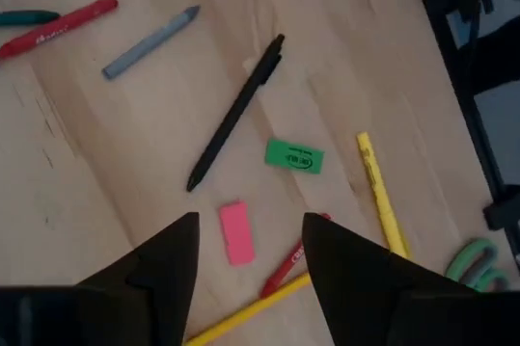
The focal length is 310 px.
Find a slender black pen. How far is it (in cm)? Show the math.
Position in the image: (234, 111)
Edge pixels: (187, 191), (284, 36)
Apparent size = √((284 - 187)² + (191 - 36)²) = 183 px
Physical size ≈ 14.6 cm
Depth = focal length · physical size / apparent size = 310 · 14.6 / 183 = 24.7 cm
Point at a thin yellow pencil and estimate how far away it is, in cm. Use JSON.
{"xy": [379, 192], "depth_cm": 27.8}
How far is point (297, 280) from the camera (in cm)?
25.9
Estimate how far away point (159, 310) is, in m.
0.062
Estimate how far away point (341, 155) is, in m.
0.275
